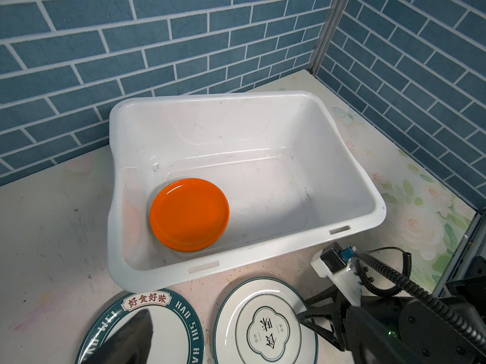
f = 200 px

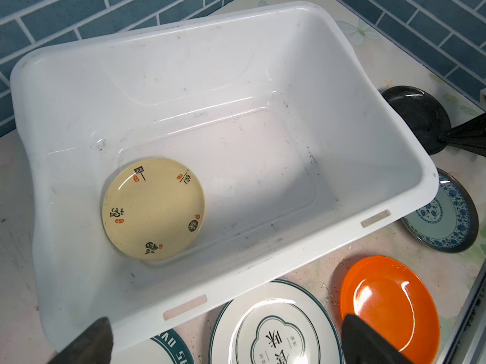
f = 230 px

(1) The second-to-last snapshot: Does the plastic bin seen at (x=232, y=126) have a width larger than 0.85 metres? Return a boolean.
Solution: False
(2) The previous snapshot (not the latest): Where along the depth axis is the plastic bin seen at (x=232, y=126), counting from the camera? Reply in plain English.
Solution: Around 0.472 metres.
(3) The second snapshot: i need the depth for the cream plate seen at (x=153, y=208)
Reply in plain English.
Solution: 0.362 metres, roughly.
